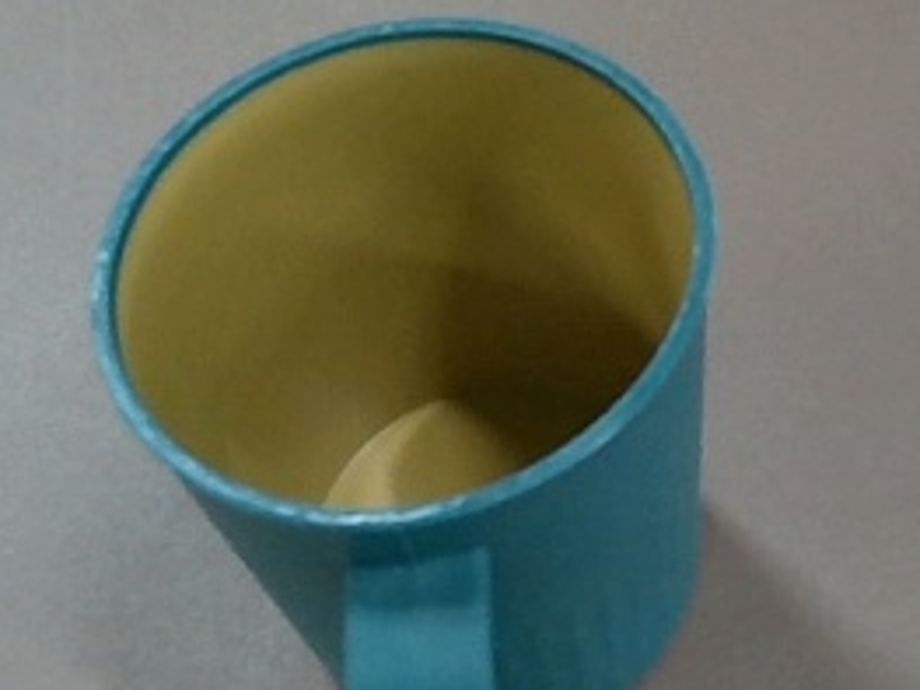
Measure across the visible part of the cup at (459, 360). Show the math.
Real span ≈ 11.6 cm
Endpoints: (269, 61), (653, 664)
Span in the image = √((653 − 269)² + (664 − 61)²) = 715 px
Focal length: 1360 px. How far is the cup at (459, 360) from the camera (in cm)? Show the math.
Distance = focal length × real span ÷ span in the image = 1360 × 11.6 ÷ 715 = 22.1 cm
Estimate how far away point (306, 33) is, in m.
0.343
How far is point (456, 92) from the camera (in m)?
0.208
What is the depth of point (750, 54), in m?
0.326
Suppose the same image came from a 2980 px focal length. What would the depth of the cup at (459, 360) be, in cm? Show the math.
Distance = focal length × real span ÷ span in the image = 2980 × 11.6 ÷ 715 = 48.3 cm
